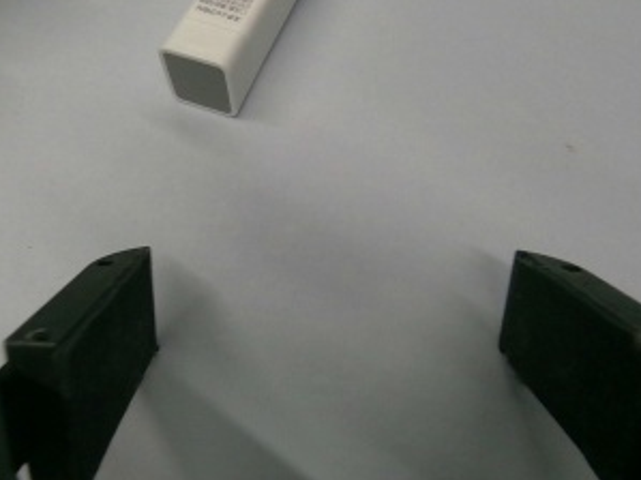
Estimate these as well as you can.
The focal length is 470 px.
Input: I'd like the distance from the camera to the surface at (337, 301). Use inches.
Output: About 4.2 in.
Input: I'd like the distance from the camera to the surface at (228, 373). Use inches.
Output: About 3.9 in.
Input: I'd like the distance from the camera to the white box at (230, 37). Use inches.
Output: About 4.4 in.
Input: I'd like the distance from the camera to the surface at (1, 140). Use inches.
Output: About 4.7 in.
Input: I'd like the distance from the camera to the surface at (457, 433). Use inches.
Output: About 3.8 in.
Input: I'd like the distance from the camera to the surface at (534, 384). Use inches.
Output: About 3.3 in.
